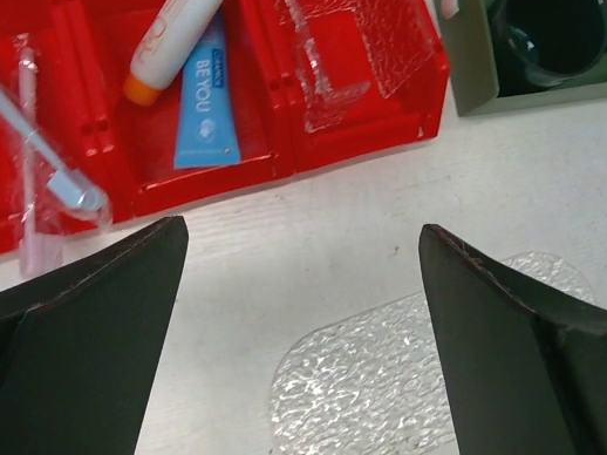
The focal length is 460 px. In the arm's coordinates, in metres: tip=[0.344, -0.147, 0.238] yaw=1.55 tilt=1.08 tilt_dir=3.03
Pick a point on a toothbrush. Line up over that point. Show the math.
Toothbrush: pixel (69, 184)
Where the gripper would land: (266, 251)
Error right in the picture ≈ -0.126 m
Error up in the picture ≈ 0.036 m
Picture right, in the arm's axes = (cos(yaw), sin(yaw)) = (cos(1.55), sin(1.55)) = (0.021, 1.000)
Picture up, in the arm's axes = (-sin(yaw), cos(yaw)) = (-1.000, 0.021)
Move = error right · picture right + error up · picture up = -0.126 · (0.021, 1.000) + 0.036 · (-1.000, 0.021) = (-0.039, -0.125) m
Goal = tip + move = (0.344, -0.147) + (-0.039, -0.125) = (0.305, -0.272) m
Distance to move = √((-0.039)² + (-0.125)²) = 0.131 m
Lined up already (within 0.02 m)? 0.131 ≥ 0.02, so no
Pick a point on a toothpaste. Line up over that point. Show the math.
Toothpaste: pixel (207, 138)
Where the gripper would land: (266, 251)
Error right in the picture ≈ -0.046 m
Error up in the picture ≈ 0.076 m
Picture right, in the arm's axes = (cos(yaw), sin(yaw)) = (cos(1.55), sin(1.55)) = (0.021, 1.000)
Picture up, in the arm's axes = (-sin(yaw), cos(yaw)) = (-1.000, 0.021)
Move = error right · picture right + error up · picture up = -0.046 · (0.021, 1.000) + 0.076 · (-1.000, 0.021) = (-0.077, -0.044) m
Goal = tip + move = (0.344, -0.147) + (-0.077, -0.044) = (0.267, -0.191) m
Distance to move = √((-0.077)² + (-0.044)²) = 0.089 m
Lined up already (within 0.02 m)? 0.089 ≥ 0.02, so no
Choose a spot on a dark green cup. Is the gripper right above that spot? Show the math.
Dark green cup: pixel (551, 27)
Where the gripper would land: (266, 251)
Error right in the picture ≈ 0.230 m
Error up in the picture ≈ 0.188 m
Picture right, in the arm's axes = (cos(yaw), sin(yaw)) = (cos(1.55), sin(1.55)) = (0.021, 1.000)
Picture up, in the arm's axes = (-sin(yaw), cos(yaw)) = (-1.000, 0.021)
Move = error right · picture right + error up · picture up = 0.230 · (0.021, 1.000) + 0.188 · (-1.000, 0.021) = (-0.183, 0.234) m
Goal = tip + move = (0.344, -0.147) + (-0.183, 0.234) = (0.161, 0.087) m
Distance to move = √((-0.183)² + 0.234²) = 0.297 m
Lined up (within 0.02 m)? 0.297 ≥ 0.02, so no
